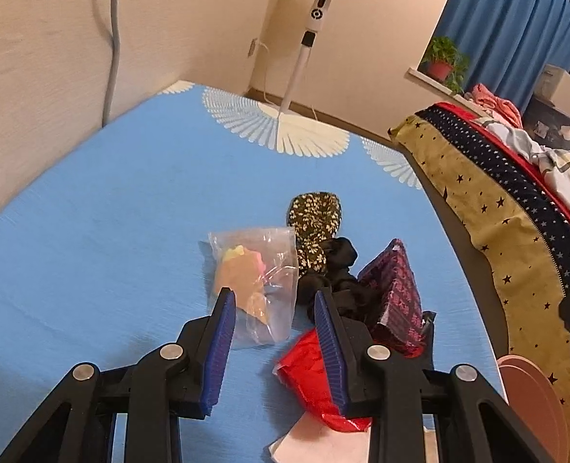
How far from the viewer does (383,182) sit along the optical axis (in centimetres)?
43.1

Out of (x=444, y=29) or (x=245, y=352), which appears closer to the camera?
(x=245, y=352)

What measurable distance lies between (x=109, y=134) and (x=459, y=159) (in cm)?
82.3

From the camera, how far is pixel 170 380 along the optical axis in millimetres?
70

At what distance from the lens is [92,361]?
0.133 metres

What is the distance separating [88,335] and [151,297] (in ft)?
0.169

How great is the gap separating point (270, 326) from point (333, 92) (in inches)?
57.59

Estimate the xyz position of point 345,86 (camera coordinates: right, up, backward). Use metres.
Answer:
(0.315, 0.740, -1.377)

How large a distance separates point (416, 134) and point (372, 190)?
0.772 metres

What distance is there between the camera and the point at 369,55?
1258 mm

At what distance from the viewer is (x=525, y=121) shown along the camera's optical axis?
1.811 metres

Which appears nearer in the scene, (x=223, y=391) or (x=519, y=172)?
(x=223, y=391)

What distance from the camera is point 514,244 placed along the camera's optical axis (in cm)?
46.1

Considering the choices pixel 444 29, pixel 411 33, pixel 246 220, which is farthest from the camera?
pixel 444 29

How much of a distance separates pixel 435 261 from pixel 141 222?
311mm

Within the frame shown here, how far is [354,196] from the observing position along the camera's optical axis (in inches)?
14.70

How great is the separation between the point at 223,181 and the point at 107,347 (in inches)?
8.10

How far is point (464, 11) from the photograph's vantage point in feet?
4.677

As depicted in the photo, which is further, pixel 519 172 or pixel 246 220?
pixel 519 172

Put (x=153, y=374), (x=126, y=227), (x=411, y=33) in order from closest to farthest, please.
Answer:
(x=153, y=374), (x=126, y=227), (x=411, y=33)

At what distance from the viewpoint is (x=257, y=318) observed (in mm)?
189

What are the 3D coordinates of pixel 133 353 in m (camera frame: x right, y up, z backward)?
(-0.088, -0.072, -0.149)

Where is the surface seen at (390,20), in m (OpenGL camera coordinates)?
(0.527, 1.023, -1.122)
